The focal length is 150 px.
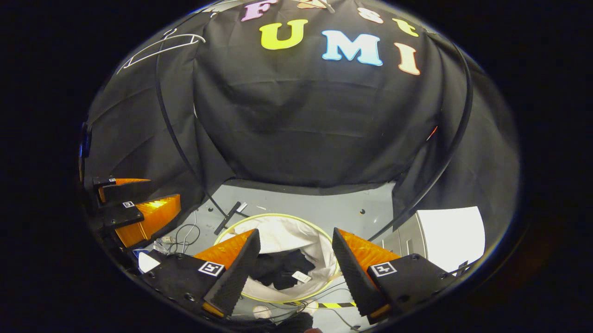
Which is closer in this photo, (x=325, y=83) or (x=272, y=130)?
(x=325, y=83)

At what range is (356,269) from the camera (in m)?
0.068

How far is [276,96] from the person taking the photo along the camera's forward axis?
72.9cm

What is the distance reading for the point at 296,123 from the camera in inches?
32.31

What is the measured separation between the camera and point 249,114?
31.68 inches

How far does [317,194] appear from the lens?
1230 mm

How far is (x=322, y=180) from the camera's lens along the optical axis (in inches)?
42.65

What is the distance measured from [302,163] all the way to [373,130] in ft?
1.748

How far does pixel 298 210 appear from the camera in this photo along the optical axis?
114.9 centimetres

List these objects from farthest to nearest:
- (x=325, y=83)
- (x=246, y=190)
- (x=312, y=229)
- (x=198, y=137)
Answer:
(x=246, y=190)
(x=198, y=137)
(x=325, y=83)
(x=312, y=229)

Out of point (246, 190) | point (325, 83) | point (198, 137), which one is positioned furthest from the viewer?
point (246, 190)

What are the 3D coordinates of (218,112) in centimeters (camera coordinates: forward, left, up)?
(80.3, 52.1, 43.3)

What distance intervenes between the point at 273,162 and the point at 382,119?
0.788 metres

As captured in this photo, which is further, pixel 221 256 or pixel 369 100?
pixel 369 100

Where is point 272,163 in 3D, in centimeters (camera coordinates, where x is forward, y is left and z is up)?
(102.8, 17.9, 5.7)

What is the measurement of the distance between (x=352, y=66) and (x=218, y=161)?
114.4cm

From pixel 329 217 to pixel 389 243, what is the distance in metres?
0.688

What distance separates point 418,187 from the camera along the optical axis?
0.844m

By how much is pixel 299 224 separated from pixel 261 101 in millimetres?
750

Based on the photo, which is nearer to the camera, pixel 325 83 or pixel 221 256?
pixel 221 256

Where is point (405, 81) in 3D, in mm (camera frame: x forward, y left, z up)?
(532, -631, 595)

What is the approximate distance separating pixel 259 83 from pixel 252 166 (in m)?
0.661

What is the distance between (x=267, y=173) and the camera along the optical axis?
43.38 inches
